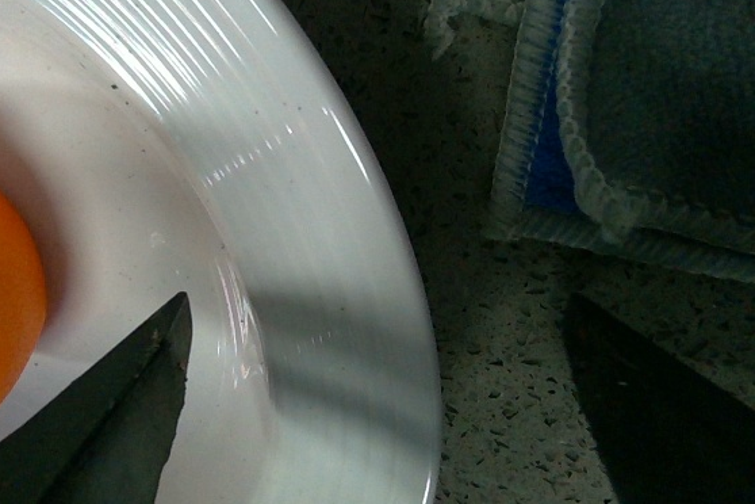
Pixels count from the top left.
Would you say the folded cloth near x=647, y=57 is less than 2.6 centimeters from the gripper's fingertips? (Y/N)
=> N
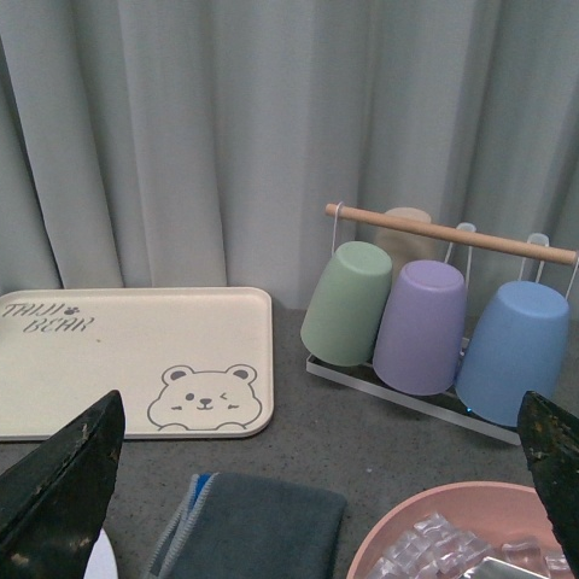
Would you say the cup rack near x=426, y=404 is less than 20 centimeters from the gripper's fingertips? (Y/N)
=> N
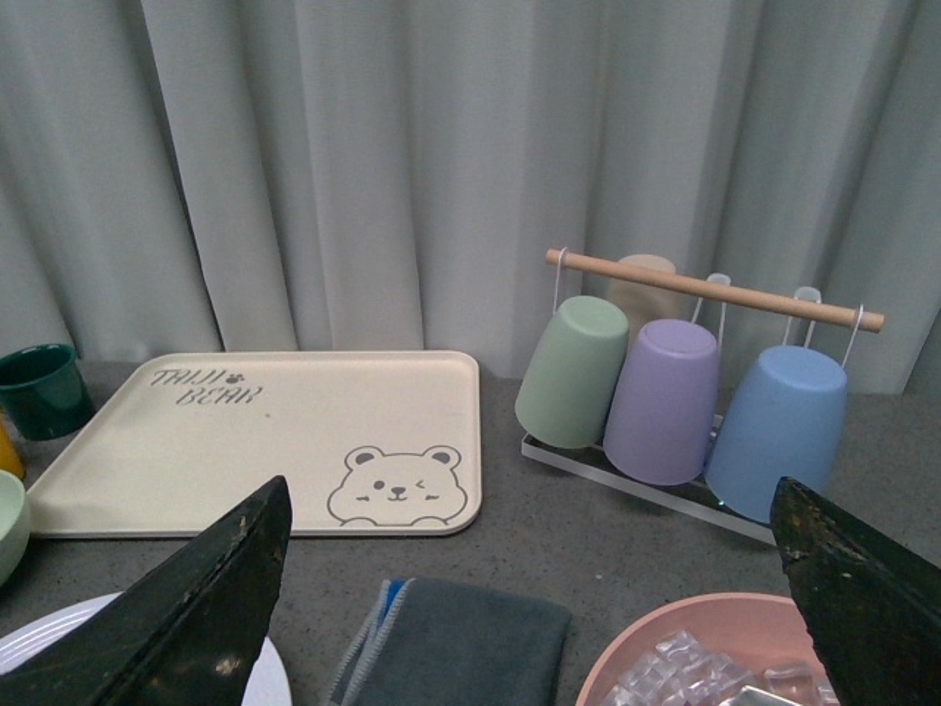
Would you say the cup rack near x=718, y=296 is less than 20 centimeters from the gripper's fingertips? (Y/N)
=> N
